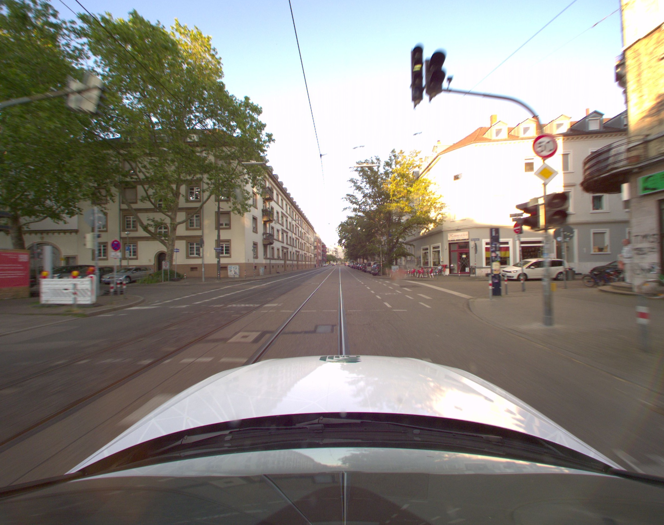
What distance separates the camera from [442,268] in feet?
80.9

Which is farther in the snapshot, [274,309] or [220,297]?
[220,297]

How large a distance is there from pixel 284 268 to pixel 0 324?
40.1 meters

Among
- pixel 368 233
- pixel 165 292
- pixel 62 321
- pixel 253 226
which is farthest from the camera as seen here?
pixel 368 233

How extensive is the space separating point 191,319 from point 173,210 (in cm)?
2069

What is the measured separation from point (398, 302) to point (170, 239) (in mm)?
23097

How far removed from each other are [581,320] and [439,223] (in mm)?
17547

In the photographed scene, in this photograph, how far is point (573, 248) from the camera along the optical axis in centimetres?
2202

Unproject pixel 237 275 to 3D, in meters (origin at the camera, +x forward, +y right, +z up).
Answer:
(27.42, -11.00, -1.62)

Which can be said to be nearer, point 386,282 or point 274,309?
point 274,309

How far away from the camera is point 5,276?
481 inches

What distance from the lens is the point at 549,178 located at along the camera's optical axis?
5.84m

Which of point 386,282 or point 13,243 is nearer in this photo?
point 386,282

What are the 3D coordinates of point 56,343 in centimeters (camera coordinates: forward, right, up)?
(521, -588, -171)

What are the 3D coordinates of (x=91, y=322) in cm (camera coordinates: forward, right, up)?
(736, -725, -179)

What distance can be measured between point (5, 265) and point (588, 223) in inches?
1553

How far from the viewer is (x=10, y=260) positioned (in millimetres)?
12429

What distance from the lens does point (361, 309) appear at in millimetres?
8219

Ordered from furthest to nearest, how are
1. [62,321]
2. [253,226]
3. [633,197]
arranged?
[253,226]
[633,197]
[62,321]

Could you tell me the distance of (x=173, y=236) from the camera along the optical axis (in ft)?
77.3

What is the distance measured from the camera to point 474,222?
2280 centimetres

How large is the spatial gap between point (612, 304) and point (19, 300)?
78.6 feet

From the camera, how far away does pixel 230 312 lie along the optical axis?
8117mm
